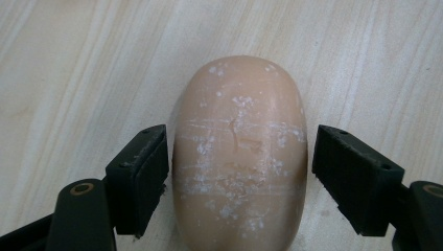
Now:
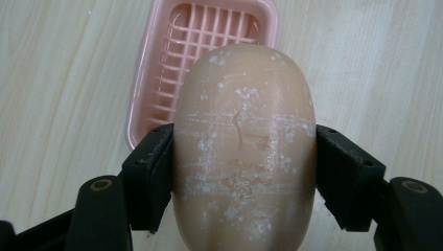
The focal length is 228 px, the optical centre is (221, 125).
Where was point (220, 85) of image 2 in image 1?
moved
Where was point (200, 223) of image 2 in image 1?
moved
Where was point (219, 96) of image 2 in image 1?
moved
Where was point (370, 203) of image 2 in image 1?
on the gripper
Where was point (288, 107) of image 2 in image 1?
moved
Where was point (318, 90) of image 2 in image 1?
out of view
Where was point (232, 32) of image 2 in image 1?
out of view
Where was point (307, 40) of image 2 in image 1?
out of view
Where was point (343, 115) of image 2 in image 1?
out of view
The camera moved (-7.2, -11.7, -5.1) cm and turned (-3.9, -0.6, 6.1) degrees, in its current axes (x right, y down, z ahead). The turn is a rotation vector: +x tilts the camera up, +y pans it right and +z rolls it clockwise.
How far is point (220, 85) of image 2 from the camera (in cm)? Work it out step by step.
Same point in image 1: it moved, so can't triangulate
Estimated depth ≈ 7.7 cm
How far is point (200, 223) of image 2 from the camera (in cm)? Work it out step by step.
Same point in image 1: it moved, so can't triangulate
Estimated depth ≈ 7.5 cm
